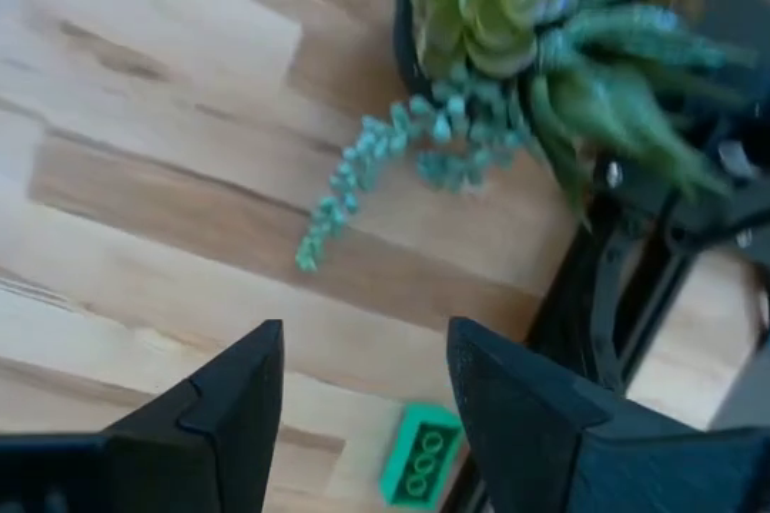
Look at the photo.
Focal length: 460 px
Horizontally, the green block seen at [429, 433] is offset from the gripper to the right.
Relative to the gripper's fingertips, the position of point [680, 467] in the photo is lower.
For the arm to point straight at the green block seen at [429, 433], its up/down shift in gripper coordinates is 15 centimetres down.
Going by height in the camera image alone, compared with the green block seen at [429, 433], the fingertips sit higher.
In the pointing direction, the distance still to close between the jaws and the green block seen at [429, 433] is 13 centimetres.
